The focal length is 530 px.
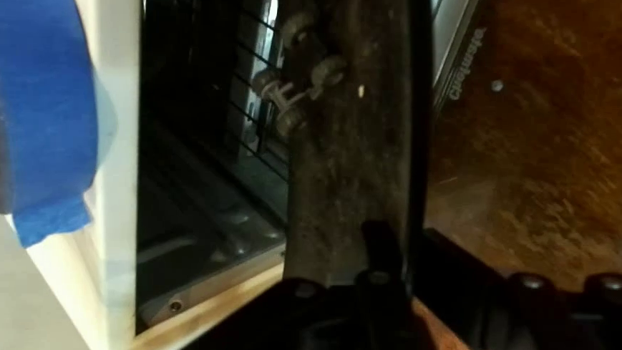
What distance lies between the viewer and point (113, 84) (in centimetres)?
16.4

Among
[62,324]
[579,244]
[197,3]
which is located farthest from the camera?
[62,324]

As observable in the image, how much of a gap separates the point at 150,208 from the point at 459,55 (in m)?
0.20

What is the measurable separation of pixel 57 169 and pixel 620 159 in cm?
23.8

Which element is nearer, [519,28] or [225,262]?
[519,28]

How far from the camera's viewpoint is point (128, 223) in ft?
0.66

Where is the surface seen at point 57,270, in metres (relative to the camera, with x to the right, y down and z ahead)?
(-0.124, 0.047, 0.254)

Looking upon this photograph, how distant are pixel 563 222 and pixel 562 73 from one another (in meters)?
0.08

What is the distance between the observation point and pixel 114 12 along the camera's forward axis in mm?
152

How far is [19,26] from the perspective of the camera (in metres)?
0.14

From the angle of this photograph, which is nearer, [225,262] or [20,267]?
[225,262]

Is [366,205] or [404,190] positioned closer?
[404,190]

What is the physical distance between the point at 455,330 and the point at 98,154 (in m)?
0.12

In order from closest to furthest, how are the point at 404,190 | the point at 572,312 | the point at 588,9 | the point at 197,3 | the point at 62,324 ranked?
the point at 572,312, the point at 404,190, the point at 588,9, the point at 197,3, the point at 62,324

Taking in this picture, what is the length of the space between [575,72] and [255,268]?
192 mm

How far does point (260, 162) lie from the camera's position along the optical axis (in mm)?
379

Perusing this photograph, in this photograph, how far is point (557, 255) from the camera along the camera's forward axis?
0.28m

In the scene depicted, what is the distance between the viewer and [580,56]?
0.25m

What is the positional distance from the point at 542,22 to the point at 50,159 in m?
0.22

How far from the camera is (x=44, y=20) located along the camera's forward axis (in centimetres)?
14.7

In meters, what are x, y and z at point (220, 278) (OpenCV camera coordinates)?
(-0.050, 0.057, 0.285)

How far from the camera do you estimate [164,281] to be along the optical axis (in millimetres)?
273

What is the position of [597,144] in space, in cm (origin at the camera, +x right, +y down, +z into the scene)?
(13.6, -1.4, 25.2)
